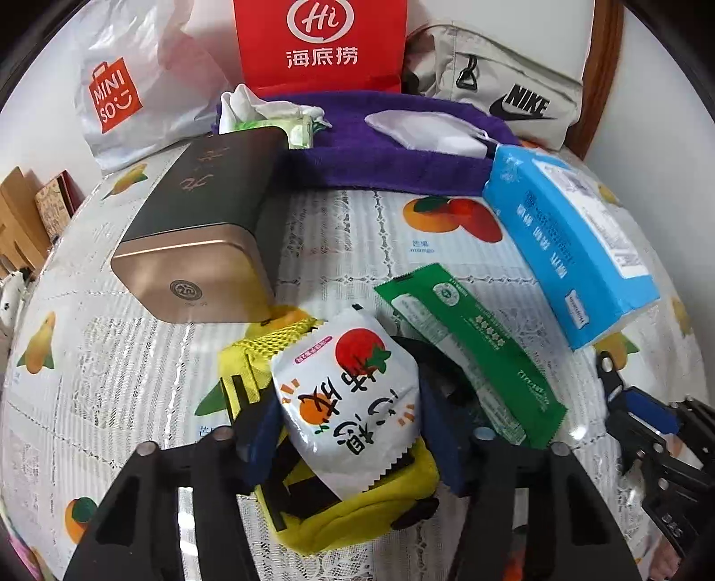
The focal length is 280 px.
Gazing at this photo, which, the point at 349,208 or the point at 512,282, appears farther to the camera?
the point at 349,208

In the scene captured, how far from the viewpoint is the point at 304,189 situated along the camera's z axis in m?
0.20

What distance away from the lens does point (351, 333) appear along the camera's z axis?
10.4 centimetres

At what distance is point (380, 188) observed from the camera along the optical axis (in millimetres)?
210

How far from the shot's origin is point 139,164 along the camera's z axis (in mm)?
263

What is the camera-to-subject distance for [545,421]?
108 millimetres

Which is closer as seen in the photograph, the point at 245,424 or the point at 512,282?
the point at 245,424

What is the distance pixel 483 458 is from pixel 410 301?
9.2 centimetres

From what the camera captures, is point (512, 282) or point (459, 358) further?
point (512, 282)

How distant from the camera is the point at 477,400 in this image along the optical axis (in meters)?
0.11

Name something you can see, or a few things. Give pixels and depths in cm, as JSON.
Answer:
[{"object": "white snack pouch", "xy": [352, 402], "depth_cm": 9.3}]

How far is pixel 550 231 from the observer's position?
5.58 inches

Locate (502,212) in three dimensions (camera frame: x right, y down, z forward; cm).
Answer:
(12.3, -8.0, 19.0)

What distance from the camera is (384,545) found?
89 mm

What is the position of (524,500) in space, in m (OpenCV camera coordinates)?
(0.088, 0.098, 0.095)

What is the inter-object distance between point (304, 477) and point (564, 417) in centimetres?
14.1

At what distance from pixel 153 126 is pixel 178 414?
362 millimetres

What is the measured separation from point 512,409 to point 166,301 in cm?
18.5
